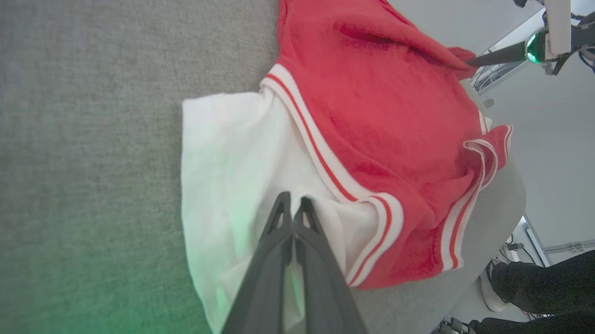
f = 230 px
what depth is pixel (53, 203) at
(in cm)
It's about 7.2 centimeters away.
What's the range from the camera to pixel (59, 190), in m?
Looks like 0.074 meters.
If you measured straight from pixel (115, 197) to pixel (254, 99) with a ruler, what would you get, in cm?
I get 7.1 centimeters.
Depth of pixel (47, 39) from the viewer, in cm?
I'd say 8.4 centimeters.
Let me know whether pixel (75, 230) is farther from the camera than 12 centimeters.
No.
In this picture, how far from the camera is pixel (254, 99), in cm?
It's roughly 11.5 centimeters from the lens.
